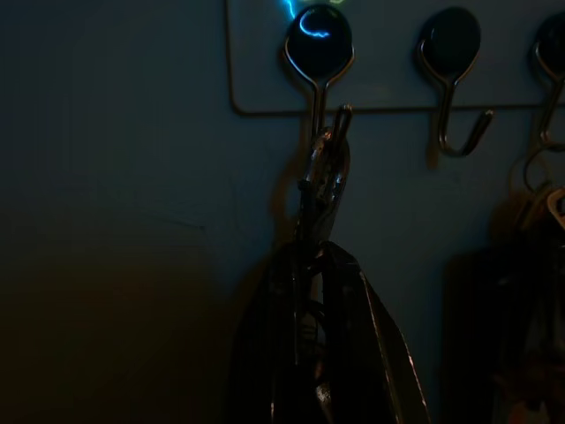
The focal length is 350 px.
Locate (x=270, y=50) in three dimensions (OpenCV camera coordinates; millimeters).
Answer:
(-4, -47, 101)

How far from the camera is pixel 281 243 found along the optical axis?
0.382ft

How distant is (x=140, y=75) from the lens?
98mm

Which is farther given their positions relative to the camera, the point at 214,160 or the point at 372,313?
the point at 214,160

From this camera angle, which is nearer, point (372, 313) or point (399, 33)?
point (372, 313)

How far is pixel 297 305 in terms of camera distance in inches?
3.13

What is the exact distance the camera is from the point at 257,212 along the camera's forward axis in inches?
4.44

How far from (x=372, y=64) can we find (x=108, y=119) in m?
0.080

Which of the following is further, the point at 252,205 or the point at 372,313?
the point at 252,205

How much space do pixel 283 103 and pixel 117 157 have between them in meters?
0.051

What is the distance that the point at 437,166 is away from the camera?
0.401 feet

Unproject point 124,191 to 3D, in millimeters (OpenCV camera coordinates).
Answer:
(-48, -7, 105)

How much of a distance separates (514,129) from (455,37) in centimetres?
4.3

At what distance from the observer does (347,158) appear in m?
0.102

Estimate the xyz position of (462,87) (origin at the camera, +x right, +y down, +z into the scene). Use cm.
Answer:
(5.9, -4.2, 11.5)

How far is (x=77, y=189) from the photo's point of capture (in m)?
0.103

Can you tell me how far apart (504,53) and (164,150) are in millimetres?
114

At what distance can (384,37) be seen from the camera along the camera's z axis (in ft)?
0.348

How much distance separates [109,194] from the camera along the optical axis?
10.4 centimetres

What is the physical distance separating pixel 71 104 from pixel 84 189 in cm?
2.4
